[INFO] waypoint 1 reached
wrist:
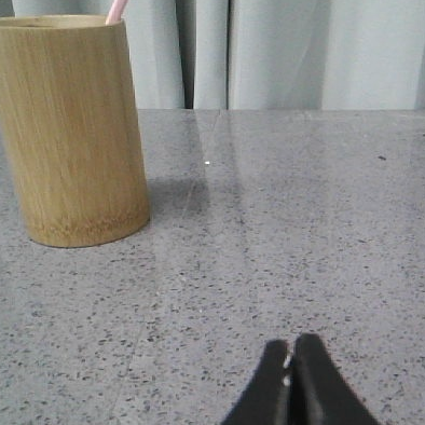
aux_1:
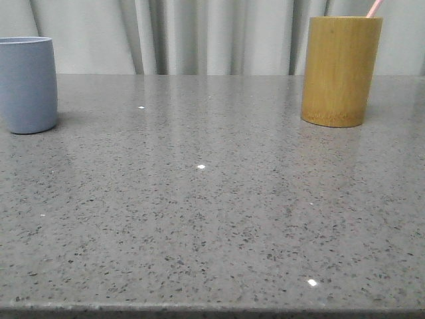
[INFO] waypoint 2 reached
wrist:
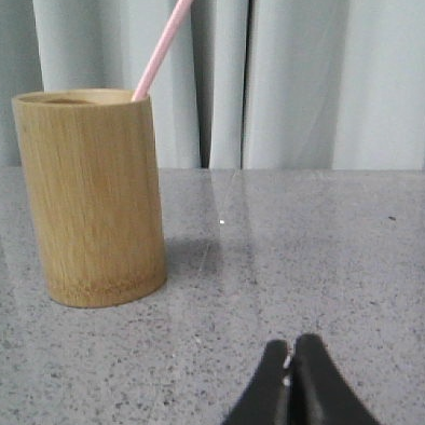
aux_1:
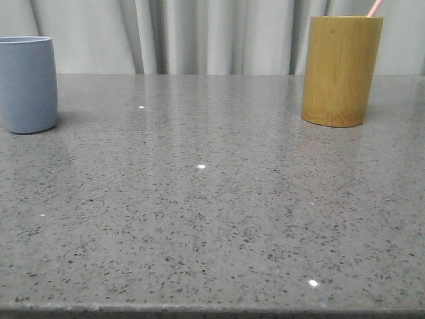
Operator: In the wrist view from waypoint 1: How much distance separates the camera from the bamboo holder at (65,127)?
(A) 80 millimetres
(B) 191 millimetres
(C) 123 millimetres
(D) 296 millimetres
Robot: (D) 296 millimetres
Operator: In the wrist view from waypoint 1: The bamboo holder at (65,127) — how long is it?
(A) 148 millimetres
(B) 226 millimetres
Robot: (A) 148 millimetres
